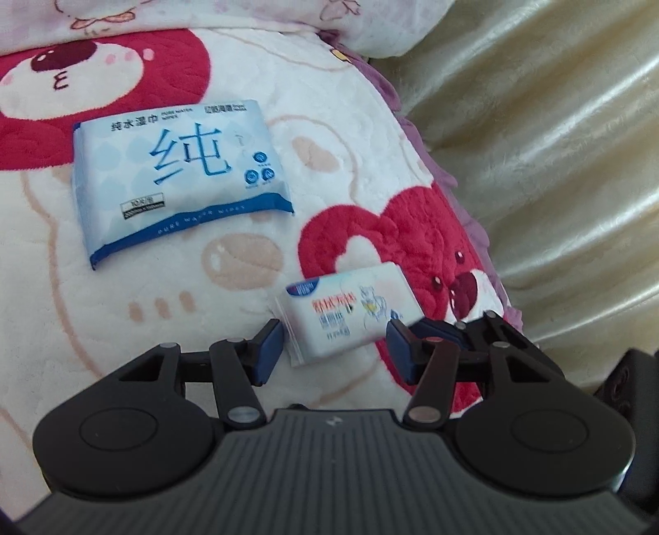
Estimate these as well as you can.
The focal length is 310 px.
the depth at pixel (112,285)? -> 117 mm
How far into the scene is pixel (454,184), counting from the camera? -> 311 mm
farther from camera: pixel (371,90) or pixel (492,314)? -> pixel (371,90)
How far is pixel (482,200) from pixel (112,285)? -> 569 mm
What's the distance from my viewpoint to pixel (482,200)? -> 522 mm
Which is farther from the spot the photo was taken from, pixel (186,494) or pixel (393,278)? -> pixel (393,278)
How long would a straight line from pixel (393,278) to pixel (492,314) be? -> 79 mm
